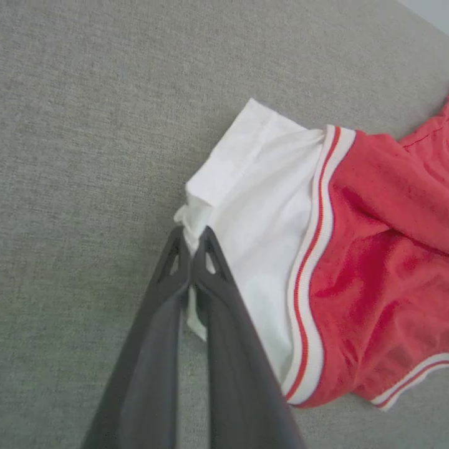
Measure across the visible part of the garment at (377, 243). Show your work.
Real span ≈ 16.1 cm
Edges: (366, 134), (394, 402)
Apparent span = √((394 - 366)² + (402 - 134)²) = 269 px
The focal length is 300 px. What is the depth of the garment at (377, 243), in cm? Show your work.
Depth = focal length · real span / apparent span = 300 · 16.1 / 269 = 18.0 cm
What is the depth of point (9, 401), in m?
0.115
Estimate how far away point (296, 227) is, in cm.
16.5
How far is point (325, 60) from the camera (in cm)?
22.9
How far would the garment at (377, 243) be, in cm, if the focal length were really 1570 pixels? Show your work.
Depth = focal length · real span / apparent span = 1570 · 16.1 / 269 = 94.0 cm
